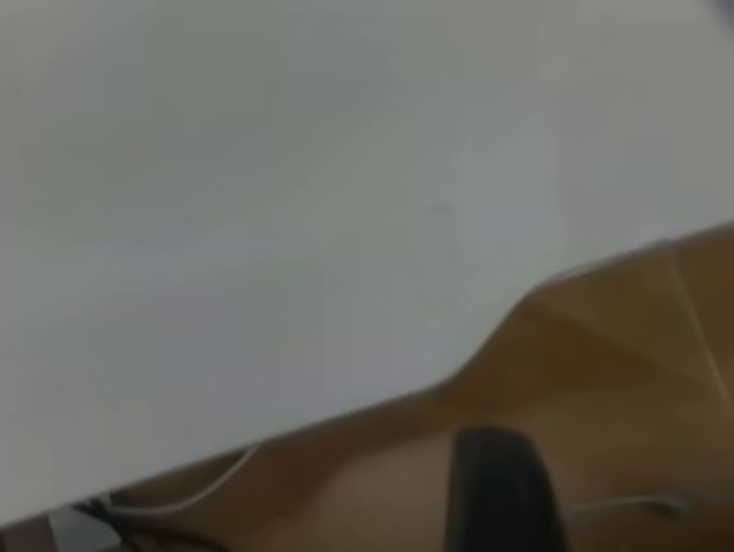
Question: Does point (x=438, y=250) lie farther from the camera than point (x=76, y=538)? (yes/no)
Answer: no

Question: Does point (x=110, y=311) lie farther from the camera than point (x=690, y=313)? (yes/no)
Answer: no

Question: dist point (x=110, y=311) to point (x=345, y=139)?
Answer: about 10.6 centimeters

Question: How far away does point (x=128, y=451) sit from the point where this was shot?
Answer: about 42.7 centimeters

